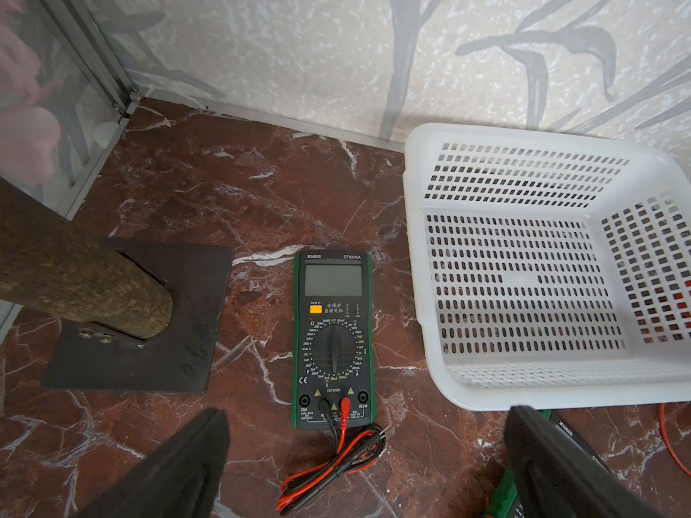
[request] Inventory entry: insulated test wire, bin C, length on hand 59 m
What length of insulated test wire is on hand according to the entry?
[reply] 59 m
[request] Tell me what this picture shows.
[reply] It shows a view from above of a multimeter, a white slotted basket and a brown post on a dark plate, with gripper fingers at the bottom edge.
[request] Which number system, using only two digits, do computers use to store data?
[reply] Binary
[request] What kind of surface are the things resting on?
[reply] They are resting on a reddish-brown surface with pale, marble-like veins.
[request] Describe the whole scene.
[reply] A digital multimeter with red and black leads lies in the middle, between a brown post on a dark flat plate and an empty-looking white plastic basket. Some green and black tools are partly visible below the basket, and a pale patterned wall runs along the back. Two blurry dark gripper fingers reach in from the bottom edge.
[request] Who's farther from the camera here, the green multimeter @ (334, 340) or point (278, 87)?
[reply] point (278, 87)
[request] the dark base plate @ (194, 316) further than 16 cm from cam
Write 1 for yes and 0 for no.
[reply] 1
